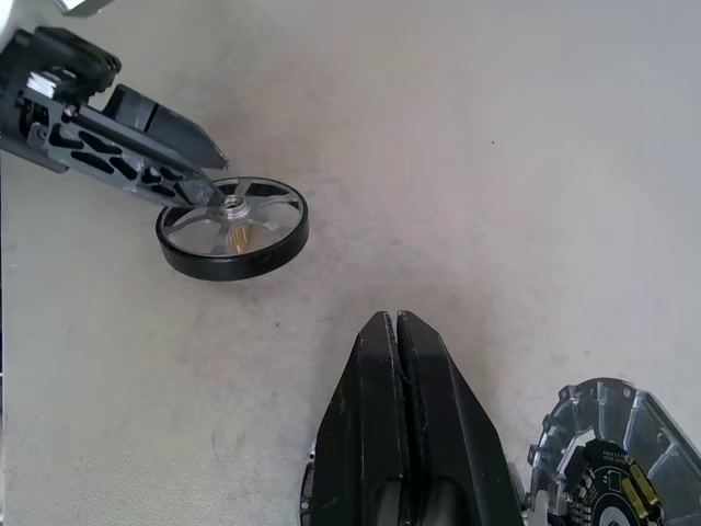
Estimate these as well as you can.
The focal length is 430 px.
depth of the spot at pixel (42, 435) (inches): 8
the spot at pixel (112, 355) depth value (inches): 9
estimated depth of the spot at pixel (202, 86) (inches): 13
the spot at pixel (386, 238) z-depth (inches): 11
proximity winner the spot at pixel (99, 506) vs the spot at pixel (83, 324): spot at pixel (99, 506)
